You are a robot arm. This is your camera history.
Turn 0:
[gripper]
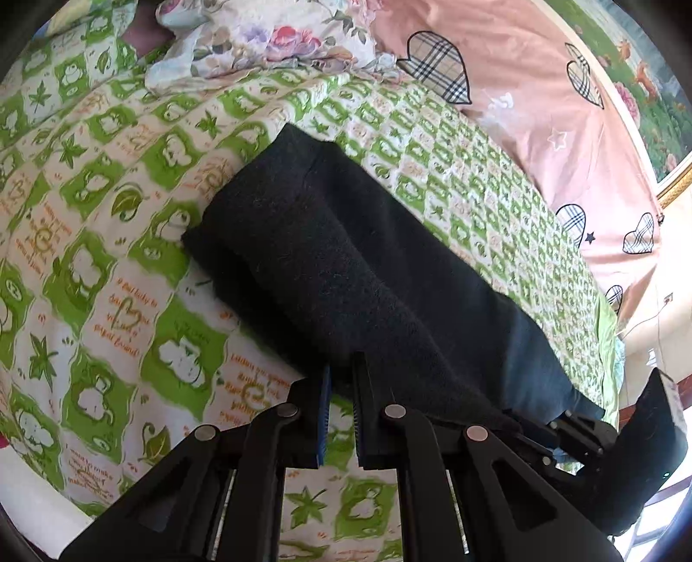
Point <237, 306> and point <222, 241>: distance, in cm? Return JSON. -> {"result_cm": 3}
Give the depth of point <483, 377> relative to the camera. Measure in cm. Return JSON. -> {"result_cm": 19}
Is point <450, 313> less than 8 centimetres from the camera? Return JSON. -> {"result": false}
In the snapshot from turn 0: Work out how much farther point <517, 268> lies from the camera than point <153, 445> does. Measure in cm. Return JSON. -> {"result_cm": 27}
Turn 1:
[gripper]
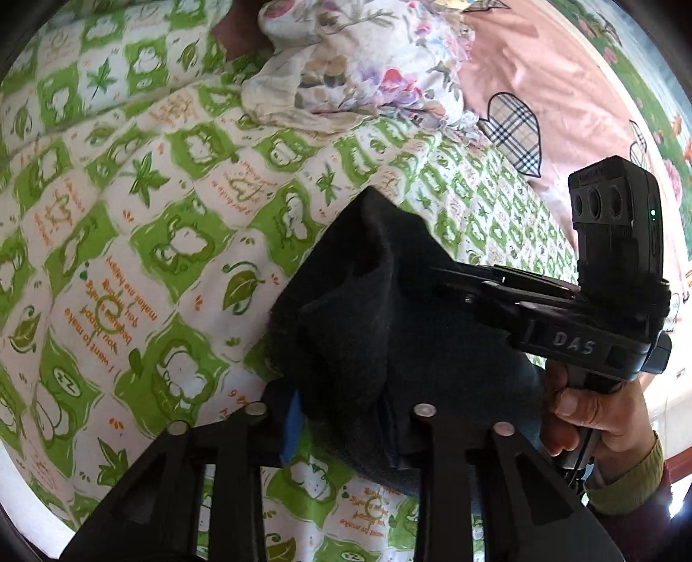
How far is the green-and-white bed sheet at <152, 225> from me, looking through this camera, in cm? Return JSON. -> {"result_cm": 10}
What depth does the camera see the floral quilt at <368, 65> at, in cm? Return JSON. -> {"result_cm": 18}
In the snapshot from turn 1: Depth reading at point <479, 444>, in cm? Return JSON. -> {"result_cm": 6}
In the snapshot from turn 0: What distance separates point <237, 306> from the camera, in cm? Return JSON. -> {"result_cm": 13}
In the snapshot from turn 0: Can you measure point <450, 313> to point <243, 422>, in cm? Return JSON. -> {"result_cm": 16}
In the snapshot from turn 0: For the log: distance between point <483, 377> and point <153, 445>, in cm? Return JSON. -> {"result_cm": 23}
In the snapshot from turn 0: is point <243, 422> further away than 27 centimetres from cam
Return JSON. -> {"result": false}
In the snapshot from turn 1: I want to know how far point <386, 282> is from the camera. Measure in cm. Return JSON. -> {"result_cm": 10}
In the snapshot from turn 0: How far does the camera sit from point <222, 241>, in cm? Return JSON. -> {"result_cm": 12}
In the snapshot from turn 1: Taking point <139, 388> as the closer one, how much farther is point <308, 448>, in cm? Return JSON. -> {"result_cm": 3}
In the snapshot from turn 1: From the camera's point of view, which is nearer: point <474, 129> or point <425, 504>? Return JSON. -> {"result": "point <425, 504>"}
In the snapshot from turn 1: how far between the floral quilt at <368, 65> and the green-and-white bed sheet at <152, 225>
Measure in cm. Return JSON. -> {"result_cm": 22}
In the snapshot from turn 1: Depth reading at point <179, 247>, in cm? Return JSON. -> {"result_cm": 10}
